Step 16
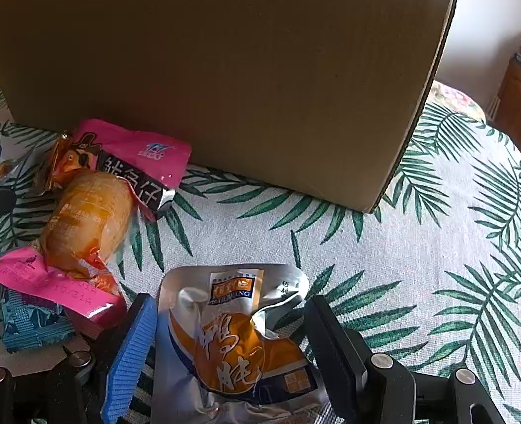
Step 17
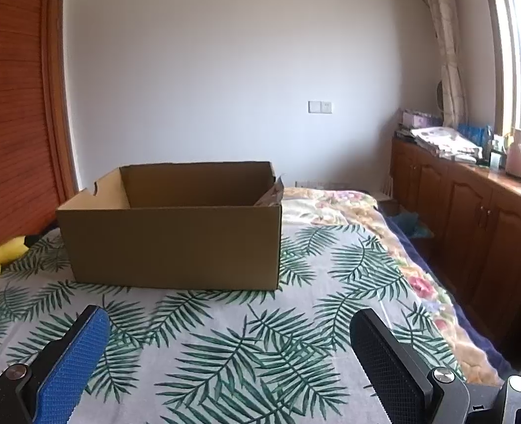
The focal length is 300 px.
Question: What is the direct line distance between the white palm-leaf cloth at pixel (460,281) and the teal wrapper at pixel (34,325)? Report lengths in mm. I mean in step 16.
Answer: Roughly 209 millimeters.

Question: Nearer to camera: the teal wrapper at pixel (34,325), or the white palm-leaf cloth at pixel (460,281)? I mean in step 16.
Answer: The teal wrapper.

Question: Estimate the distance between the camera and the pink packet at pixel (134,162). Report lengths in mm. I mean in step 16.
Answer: Roughly 143 millimeters.

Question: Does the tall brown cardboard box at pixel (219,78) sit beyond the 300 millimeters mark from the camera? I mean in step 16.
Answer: No.

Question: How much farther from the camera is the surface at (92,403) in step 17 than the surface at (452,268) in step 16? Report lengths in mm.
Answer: 66 millimeters.

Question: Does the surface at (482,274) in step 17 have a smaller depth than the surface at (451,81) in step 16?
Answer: Yes.

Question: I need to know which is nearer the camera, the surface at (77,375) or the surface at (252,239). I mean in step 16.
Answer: The surface at (77,375).

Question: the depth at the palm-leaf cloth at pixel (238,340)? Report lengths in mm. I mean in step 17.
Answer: Roughly 312 millimeters.

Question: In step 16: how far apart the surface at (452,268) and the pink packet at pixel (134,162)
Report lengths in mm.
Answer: Roughly 181 millimeters.

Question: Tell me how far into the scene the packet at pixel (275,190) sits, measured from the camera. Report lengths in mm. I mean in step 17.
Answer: Roughly 386 millimeters.

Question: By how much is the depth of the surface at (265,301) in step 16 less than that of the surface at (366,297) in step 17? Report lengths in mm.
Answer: 272 millimeters.

